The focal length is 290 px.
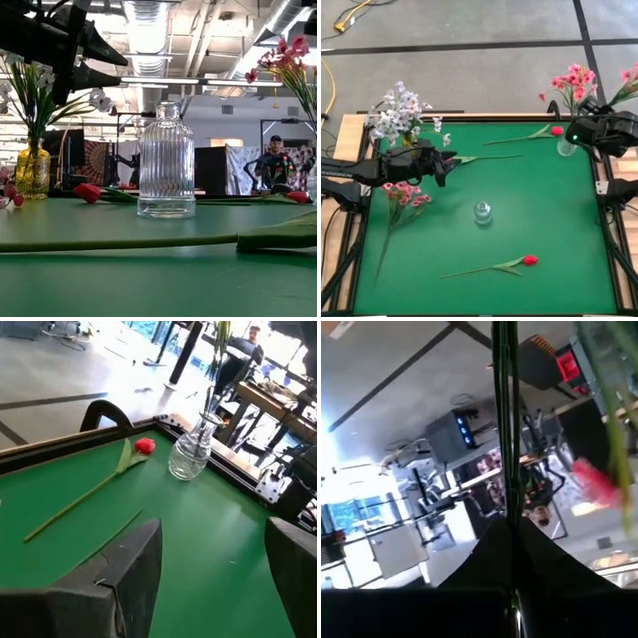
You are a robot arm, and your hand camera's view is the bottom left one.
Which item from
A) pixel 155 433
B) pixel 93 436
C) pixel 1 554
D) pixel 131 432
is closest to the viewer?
pixel 1 554

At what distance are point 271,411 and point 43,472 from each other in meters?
1.639

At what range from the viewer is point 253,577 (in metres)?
0.419

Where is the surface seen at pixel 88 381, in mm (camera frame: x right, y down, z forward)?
(-693, -986, 2953)

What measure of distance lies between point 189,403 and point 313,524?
332.4 centimetres

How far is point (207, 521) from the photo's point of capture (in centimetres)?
48.8

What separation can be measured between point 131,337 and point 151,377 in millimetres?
1419

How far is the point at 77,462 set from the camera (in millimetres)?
475

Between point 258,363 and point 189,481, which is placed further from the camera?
point 258,363

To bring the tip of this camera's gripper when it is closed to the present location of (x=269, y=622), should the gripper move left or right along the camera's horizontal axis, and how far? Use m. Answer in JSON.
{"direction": "right", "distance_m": 0.127}

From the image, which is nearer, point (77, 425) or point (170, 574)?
point (170, 574)

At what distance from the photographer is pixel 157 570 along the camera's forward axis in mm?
93

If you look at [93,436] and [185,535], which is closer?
[185,535]

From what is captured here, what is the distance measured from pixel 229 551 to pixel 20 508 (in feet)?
0.993

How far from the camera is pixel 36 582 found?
29.7 centimetres

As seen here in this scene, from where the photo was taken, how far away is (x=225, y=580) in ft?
1.297

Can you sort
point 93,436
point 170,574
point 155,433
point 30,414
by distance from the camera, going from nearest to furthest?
point 170,574
point 93,436
point 155,433
point 30,414

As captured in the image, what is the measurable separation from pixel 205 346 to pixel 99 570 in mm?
4381

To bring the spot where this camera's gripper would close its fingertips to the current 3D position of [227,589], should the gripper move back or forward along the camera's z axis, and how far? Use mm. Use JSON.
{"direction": "forward", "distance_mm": 275}

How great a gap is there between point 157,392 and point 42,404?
163.2 centimetres

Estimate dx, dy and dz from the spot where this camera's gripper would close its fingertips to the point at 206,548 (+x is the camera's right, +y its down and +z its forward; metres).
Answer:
(0.053, 0.086, 0.325)

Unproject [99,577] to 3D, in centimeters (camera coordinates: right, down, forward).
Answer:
(-1.3, 2.2, 6.4)

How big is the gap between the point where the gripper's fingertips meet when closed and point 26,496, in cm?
32.9

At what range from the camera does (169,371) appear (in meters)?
4.386

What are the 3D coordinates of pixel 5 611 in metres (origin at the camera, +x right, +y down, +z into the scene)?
(-0.019, 0.017, 0.038)

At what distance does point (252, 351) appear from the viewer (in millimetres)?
3498

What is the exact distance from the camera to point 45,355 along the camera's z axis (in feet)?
9.835
